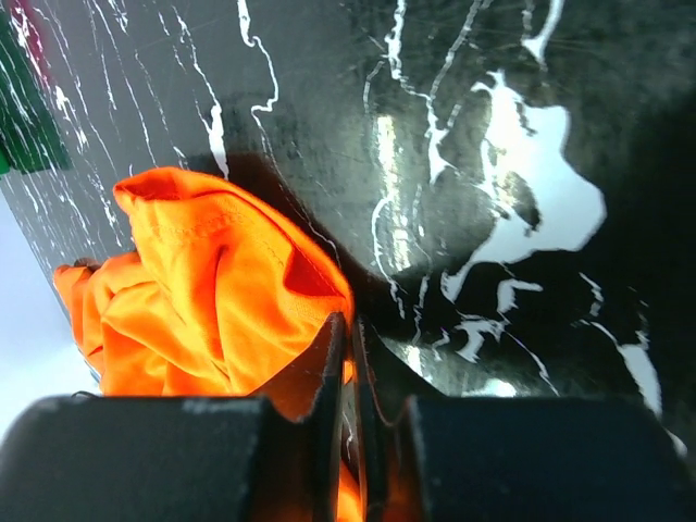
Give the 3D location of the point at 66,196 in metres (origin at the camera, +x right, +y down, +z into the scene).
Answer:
(-0.259, -0.063, 0.383)

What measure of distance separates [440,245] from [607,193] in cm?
4.2

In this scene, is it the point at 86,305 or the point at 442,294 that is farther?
the point at 86,305

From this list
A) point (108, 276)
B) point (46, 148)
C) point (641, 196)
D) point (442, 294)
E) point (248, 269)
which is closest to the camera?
point (641, 196)

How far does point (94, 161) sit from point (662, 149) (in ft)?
1.054

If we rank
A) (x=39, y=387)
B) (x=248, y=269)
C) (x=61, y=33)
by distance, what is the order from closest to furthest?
1. (x=248, y=269)
2. (x=61, y=33)
3. (x=39, y=387)

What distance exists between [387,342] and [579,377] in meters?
0.062

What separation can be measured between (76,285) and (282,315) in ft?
1.204

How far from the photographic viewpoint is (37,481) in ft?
0.099

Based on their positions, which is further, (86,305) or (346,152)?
(86,305)

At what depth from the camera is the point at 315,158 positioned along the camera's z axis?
134 mm

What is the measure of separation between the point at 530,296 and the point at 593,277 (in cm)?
1.6

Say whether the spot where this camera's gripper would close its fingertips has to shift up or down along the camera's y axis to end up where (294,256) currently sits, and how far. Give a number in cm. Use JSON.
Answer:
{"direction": "up", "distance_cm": 2.3}

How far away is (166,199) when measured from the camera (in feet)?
0.594

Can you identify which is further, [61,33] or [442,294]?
[61,33]

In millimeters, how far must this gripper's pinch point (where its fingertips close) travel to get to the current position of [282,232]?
40

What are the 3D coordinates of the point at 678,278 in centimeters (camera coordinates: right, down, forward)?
(6.1, 0.2, 7.8)

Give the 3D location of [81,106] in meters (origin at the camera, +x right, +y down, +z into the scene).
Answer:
(-0.168, -0.099, 0.261)

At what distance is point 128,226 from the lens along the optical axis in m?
0.293

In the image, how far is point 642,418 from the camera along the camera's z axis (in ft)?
0.110

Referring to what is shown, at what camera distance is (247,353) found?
18.5cm

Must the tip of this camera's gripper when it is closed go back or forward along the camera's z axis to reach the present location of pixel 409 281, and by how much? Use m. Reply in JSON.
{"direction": "back", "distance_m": 0.022}

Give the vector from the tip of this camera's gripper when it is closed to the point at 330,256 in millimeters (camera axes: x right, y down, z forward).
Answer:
(-6, -23, 0)

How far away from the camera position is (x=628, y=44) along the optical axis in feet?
0.228

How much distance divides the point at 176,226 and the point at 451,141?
4.87 inches

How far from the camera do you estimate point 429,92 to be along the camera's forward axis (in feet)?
0.321

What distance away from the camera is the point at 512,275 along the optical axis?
10.2 cm
